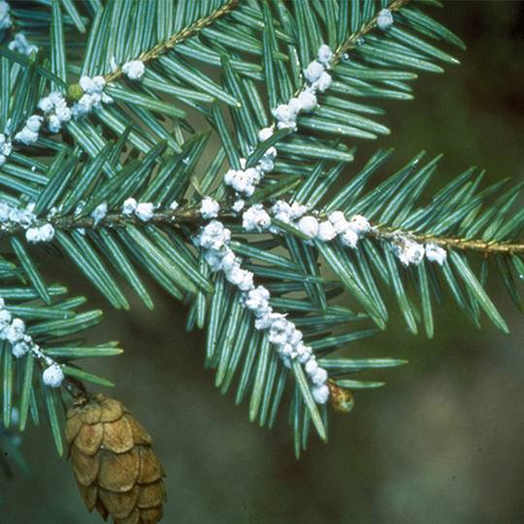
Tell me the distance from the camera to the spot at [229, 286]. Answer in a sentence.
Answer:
The depth of the spot at [229, 286] is 0.151 m.
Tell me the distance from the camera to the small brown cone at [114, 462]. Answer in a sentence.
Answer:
The depth of the small brown cone at [114, 462] is 0.145 m.
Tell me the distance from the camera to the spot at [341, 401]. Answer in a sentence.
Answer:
The depth of the spot at [341, 401] is 0.153 m.
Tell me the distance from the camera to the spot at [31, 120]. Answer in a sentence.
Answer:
The depth of the spot at [31, 120] is 0.147 m.
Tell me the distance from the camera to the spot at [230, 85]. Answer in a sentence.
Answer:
The depth of the spot at [230, 85] is 0.148 m.
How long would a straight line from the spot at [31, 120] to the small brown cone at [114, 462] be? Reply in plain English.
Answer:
Straight-line distance, the spot at [31, 120] to the small brown cone at [114, 462]: 0.046 m.
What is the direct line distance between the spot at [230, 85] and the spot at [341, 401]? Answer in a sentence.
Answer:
The distance separating the spot at [230, 85] and the spot at [341, 401] is roughly 0.046 m.
